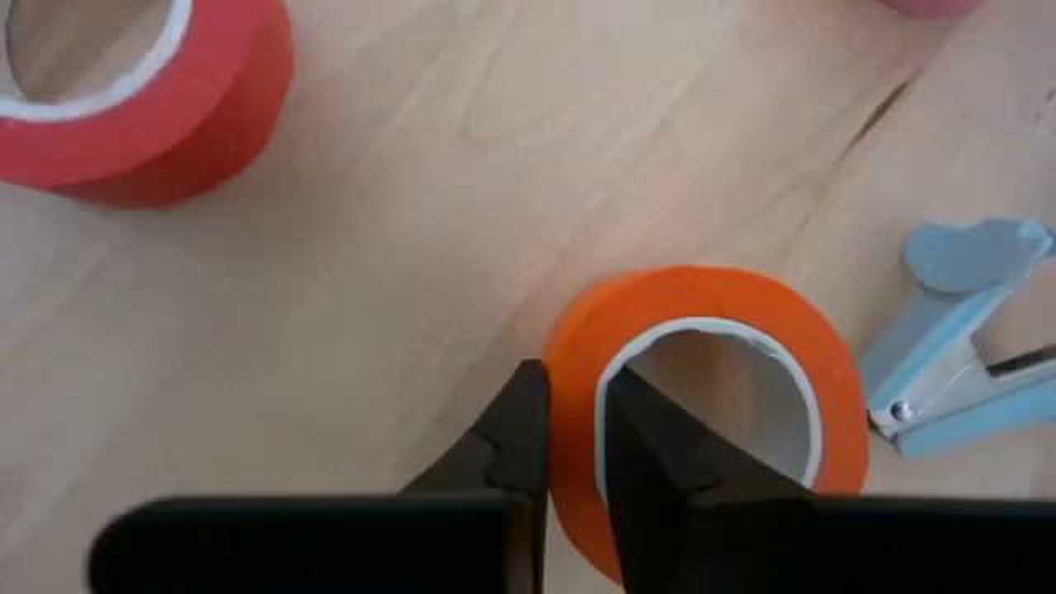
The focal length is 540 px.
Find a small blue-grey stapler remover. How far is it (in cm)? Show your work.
Pixel: (964, 347)
Endpoints: (957, 225), (957, 441)
Size in pixels = 441 - 225 = 216 px
True size: about 4.8 cm
Depth = focal length * true size / size in pixels = 540 * 4.8 / 216 = 12.0 cm
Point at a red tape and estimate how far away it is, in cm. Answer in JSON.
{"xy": [132, 83], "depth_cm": 8.1}
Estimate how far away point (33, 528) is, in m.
0.10
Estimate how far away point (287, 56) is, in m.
0.10
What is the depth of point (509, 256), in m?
0.12
